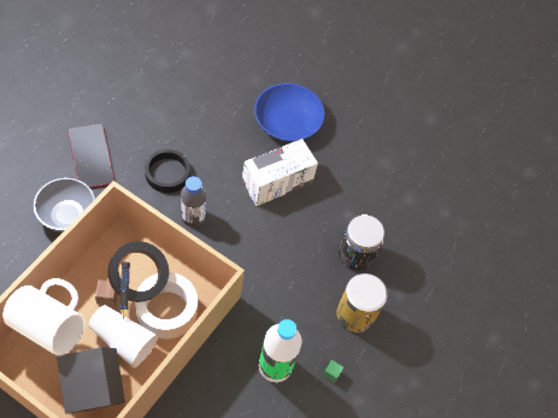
Depth-wise, which is further back, the box at column 90, row 380 or the point at column 45, row 213?
A) the point at column 45, row 213
B) the box at column 90, row 380
A
At what distance from the camera does the point at column 94, row 265 appear?
A) 20.8 ft
B) 4.8 ft
C) 7.8 ft
D) 12.7 ft
B
If I'm looking through this camera, how far away is the mug at column 45, row 317?
A) 2.5 ft
B) 11.0 ft
C) 4.0 ft
D) 6.7 ft
C
How far would I have to move to get from the point at column 133, row 375 to the box at column 90, row 380 in a straight line?
A) 0.3 ft
B) 0.4 ft
B
From the mug at column 45, row 317, how far is the point at column 195, row 205?
A) 1.2 ft
B) 2.4 ft
A
Given the point at column 434, row 31 and the point at column 124, row 346, return the one closer to the camera.
A) the point at column 124, row 346
B) the point at column 434, row 31
A
Give an estimate of the distance between the point at column 124, row 346 and the point at column 45, row 213.
A) 2.4 ft
B) 5.1 ft
C) 1.1 ft
D) 0.5 ft
C
